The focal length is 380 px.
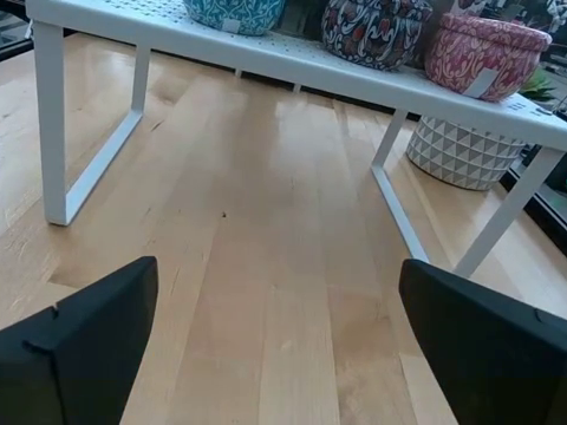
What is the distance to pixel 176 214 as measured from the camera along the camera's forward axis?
1.046ft

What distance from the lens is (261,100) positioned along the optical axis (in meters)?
0.58

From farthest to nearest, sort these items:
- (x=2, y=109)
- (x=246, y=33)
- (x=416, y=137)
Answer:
1. (x=416, y=137)
2. (x=2, y=109)
3. (x=246, y=33)

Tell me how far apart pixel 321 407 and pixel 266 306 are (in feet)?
0.24

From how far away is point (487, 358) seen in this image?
3.06 inches

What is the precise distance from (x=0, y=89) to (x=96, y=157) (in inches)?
7.05

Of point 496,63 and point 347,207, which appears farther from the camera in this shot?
point 347,207

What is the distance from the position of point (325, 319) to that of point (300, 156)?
0.24 metres

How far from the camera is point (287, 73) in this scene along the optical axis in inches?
8.19

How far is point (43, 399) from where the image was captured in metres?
0.05

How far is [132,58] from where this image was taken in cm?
59.2

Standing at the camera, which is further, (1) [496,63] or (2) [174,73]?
(2) [174,73]

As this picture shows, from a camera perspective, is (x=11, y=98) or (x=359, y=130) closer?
(x=11, y=98)

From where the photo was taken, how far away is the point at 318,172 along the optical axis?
17.69 inches

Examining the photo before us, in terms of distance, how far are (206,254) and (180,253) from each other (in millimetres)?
20

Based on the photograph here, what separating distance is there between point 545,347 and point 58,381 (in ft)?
0.26

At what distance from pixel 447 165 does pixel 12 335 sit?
0.53 m

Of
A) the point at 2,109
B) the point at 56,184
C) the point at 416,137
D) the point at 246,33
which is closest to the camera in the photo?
the point at 246,33

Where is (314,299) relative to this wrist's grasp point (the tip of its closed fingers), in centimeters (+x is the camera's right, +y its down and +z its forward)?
(2.3, 4.6, 17.8)

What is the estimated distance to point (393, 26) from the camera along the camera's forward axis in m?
0.22

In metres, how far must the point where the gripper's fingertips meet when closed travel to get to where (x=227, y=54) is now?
0.14

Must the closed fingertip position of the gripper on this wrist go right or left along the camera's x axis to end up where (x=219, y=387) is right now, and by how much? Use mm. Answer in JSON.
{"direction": "left", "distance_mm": 36}

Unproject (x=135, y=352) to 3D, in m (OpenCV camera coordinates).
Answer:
(-0.035, 0.033, 0.087)

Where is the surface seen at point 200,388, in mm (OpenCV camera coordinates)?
(-46, 97, 206)

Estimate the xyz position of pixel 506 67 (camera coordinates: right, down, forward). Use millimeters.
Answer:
(124, -81, 225)

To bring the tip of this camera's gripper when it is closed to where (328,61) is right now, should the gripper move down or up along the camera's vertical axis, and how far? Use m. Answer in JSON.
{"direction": "up", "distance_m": 0.104}

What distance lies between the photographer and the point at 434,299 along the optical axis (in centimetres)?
9.4
